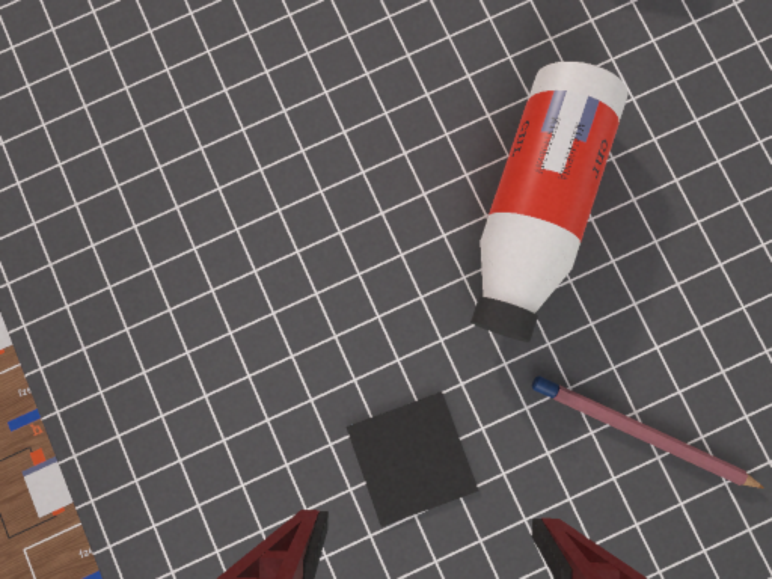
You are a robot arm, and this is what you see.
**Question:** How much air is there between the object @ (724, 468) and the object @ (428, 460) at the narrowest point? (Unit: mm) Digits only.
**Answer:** 44

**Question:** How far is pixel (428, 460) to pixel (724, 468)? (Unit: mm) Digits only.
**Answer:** 147

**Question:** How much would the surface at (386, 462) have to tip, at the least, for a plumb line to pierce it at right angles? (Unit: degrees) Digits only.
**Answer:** 0

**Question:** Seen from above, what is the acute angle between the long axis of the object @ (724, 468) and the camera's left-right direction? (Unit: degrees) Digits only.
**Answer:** 25

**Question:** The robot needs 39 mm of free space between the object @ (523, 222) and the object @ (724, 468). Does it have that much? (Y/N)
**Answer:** N

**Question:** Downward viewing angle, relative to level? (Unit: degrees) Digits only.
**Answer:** 84

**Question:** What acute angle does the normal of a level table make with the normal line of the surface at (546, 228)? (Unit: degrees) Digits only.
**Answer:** 5

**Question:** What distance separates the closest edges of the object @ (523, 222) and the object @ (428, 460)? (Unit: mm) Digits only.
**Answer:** 39

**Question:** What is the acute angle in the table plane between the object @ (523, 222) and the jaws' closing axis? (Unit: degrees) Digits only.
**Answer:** 73

